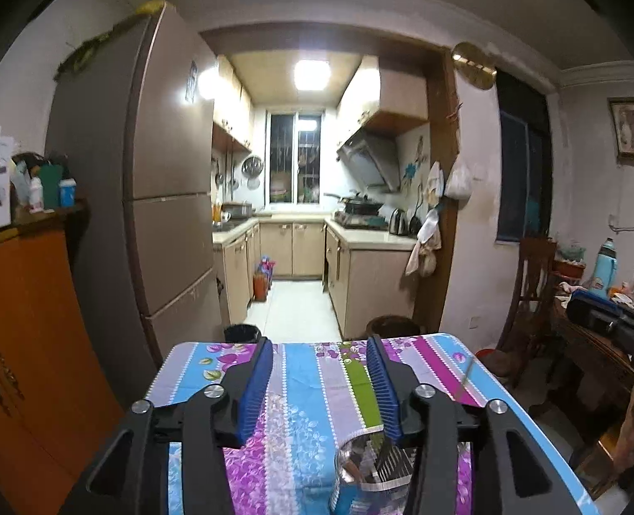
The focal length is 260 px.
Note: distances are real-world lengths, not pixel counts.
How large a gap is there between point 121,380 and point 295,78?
2789 mm

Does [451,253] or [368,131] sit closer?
[451,253]

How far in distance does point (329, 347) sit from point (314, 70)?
245.3 centimetres

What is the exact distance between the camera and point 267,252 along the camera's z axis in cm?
302.8

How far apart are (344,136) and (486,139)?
160.2cm

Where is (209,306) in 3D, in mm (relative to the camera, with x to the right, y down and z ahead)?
(-492, 217, 1093)

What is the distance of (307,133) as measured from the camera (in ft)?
10.696

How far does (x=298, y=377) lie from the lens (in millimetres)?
490

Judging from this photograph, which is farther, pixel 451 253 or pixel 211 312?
pixel 451 253

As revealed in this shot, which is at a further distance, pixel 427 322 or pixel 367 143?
pixel 367 143

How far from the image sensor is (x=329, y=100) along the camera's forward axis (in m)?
2.849

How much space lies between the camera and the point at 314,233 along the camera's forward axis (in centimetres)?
299.7

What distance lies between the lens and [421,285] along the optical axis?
1649 millimetres

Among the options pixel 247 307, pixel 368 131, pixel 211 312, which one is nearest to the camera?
pixel 211 312

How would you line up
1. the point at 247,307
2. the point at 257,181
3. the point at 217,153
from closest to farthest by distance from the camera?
the point at 247,307, the point at 217,153, the point at 257,181

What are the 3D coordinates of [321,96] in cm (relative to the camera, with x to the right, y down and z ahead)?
(4.8, -196.8, 269.9)

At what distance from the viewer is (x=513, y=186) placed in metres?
1.357

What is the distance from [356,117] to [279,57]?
878 mm

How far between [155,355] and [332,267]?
177.0cm

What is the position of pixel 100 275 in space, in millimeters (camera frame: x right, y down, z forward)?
(-689, 42, 605)

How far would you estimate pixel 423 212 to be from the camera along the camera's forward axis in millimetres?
1659

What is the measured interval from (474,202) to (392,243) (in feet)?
1.959

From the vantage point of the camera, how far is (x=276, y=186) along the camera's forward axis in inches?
133.69
